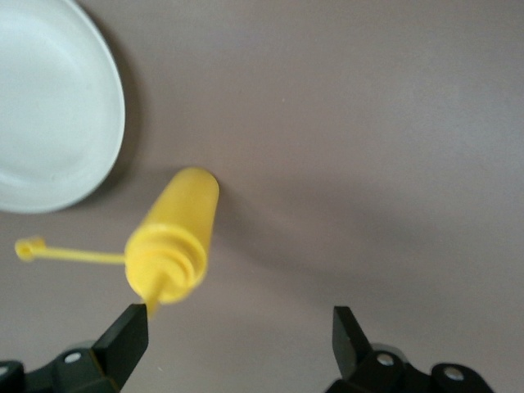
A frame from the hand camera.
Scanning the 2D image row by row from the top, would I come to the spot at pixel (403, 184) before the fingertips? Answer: Yes.
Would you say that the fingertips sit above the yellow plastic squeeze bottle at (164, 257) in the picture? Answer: No.
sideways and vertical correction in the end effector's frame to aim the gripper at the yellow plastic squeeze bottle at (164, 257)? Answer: 44 millimeters to the left, then 25 millimeters up.
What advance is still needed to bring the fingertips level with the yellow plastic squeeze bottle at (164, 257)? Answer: 16 millimeters.
